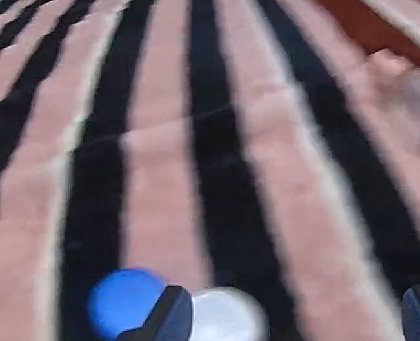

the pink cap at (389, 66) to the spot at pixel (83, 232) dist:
21.4 cm
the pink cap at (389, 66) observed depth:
24.1 cm
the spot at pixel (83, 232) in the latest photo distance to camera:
17.7 cm
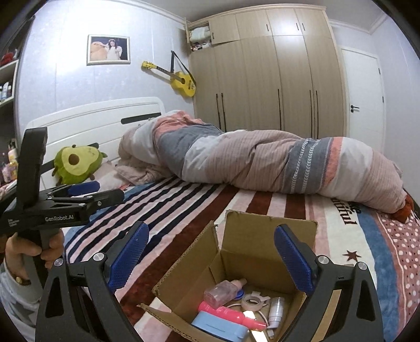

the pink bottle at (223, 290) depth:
23.0 cm
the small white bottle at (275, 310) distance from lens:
19.8 cm
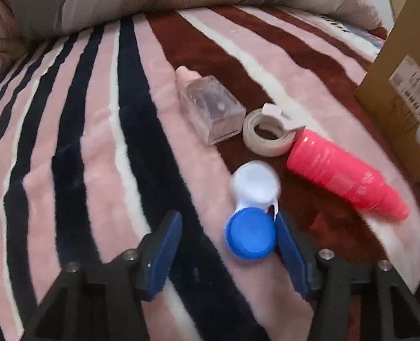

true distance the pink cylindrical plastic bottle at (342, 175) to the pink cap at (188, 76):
14.9 cm
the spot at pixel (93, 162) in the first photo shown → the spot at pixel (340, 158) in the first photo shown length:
13.4 cm
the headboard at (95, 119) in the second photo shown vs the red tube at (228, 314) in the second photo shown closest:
the red tube
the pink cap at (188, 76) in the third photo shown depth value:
17.4 cm
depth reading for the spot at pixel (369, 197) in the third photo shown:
11.4 cm
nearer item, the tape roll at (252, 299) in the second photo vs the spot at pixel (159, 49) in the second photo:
the tape roll at (252, 299) in the second photo
